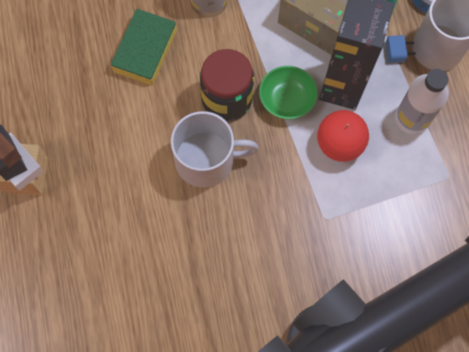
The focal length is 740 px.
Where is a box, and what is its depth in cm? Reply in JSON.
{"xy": [356, 51], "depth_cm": 99.1}
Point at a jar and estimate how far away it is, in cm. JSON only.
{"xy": [226, 84], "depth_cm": 106.6}
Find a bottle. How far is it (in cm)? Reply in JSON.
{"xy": [423, 102], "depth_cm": 105.1}
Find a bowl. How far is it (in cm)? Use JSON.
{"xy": [288, 92], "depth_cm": 116.7}
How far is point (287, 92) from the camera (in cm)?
116.7
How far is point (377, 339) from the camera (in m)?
0.828
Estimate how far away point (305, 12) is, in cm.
112.8
